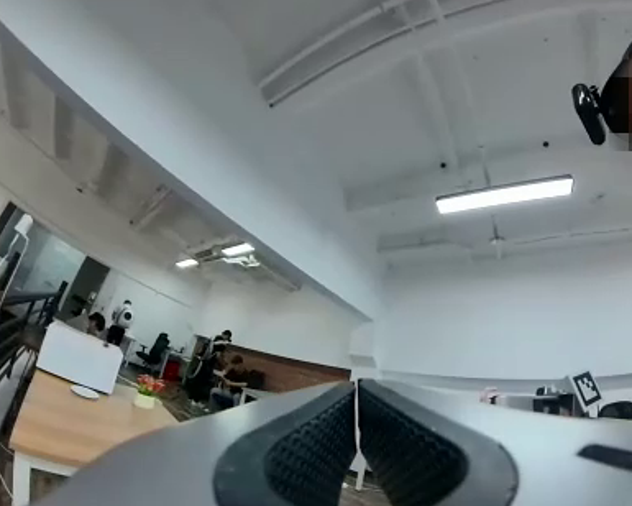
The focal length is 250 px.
### hey which is further back, the spot at (337, 160) or the spot at (247, 132)
the spot at (337, 160)

### distance camera the spot at (329, 197)
Give it in cm.
~285 centimeters

### Which sits in front relative to the camera, the spot at (150, 188) or the spot at (375, 166)?
the spot at (375, 166)

